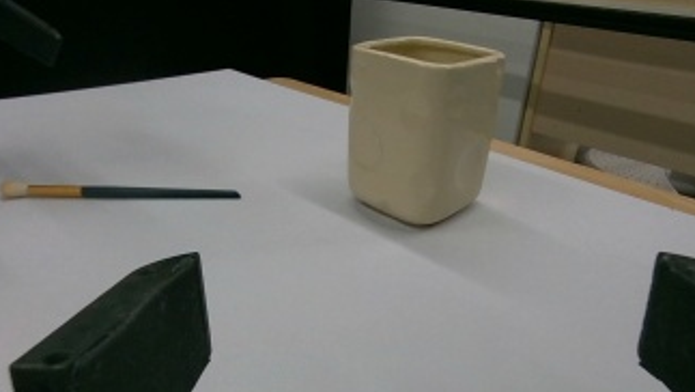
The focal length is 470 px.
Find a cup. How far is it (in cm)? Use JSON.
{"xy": [422, 130], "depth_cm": 27.5}
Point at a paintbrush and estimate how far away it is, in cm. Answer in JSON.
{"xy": [121, 190], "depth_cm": 33.0}
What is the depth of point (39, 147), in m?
0.400
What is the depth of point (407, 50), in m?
0.331
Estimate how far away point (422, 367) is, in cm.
20.9
